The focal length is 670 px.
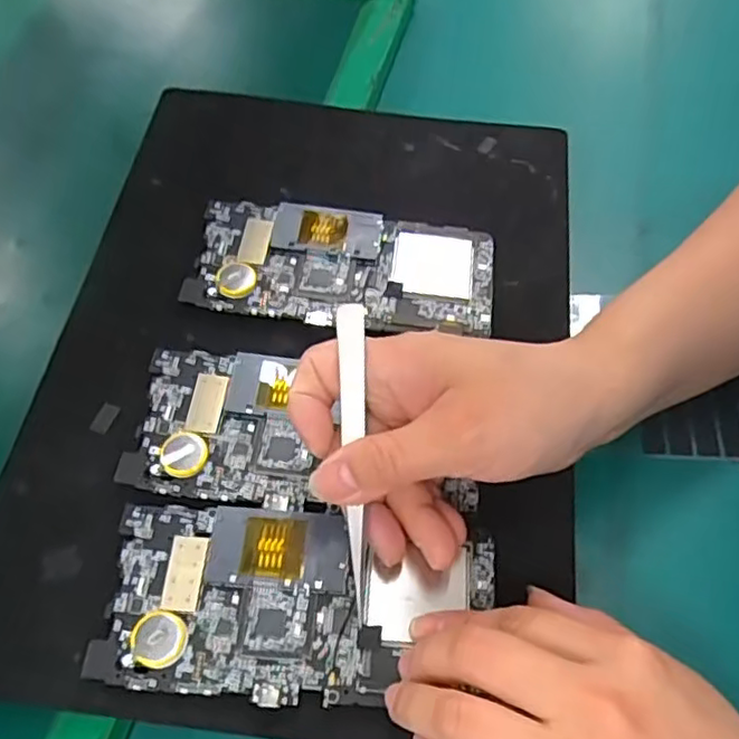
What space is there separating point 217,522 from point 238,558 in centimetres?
1.8

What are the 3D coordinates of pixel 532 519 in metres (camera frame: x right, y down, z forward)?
(0.072, 0.066, 0.293)

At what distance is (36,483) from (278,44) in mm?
412

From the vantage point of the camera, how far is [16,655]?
0.261 m

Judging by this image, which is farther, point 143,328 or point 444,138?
point 444,138

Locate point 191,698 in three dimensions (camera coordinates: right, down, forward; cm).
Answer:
(-6.7, 12.4, 25.1)

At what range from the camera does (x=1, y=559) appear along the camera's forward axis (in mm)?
279

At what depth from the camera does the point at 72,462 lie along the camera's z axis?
0.301m

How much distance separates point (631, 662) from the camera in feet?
0.665

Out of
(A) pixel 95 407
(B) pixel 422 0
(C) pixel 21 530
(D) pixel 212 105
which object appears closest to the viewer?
(C) pixel 21 530

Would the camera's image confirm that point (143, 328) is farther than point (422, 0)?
No

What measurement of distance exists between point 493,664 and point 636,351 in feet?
0.414

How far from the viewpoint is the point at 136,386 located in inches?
12.56

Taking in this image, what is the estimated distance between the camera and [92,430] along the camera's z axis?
0.311 meters

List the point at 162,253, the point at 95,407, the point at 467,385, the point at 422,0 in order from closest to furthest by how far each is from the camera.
the point at 467,385
the point at 95,407
the point at 162,253
the point at 422,0

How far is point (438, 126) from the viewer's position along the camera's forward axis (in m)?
0.419

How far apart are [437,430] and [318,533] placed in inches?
3.21

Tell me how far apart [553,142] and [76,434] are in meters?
0.316

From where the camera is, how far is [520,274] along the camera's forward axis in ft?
1.193

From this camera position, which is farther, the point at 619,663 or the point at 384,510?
the point at 384,510

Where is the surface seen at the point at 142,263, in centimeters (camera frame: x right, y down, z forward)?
(-11.9, -5.5, 35.8)

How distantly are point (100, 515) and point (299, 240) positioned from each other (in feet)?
0.550

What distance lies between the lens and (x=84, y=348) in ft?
1.079
